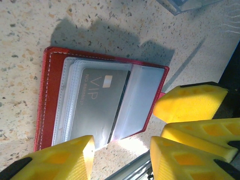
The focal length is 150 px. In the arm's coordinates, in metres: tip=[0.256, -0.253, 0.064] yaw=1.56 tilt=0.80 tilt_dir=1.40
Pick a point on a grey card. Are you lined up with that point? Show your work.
Grey card: at (101, 101)
Going straight down, the gripper lands at: (85, 112)
Gap right in the image ≈ 0.016 m
Gap up in the image ≈ 0.002 m
Image right, in the arm's axes = (cos(yaw), sin(yaw)) = (cos(1.56), sin(1.56)) = (0.011, 1.000)
Image up, in the arm's axes = (-sin(yaw), cos(yaw)) = (-1.000, 0.011)
Move = gap right × image right + gap up × image up = 0.016 × (0.011, 1.000) + 0.002 × (-1.000, 0.011) = (-0.002, 0.016) m
New position = tip + move = (0.256, -0.253) + (-0.002, 0.016) = (0.254, -0.237) m
Length of the move = √((-0.002)² + 0.016²) = 0.016 m
Lined up (within 0.02 m)? 0.016 < 0.02, so yes
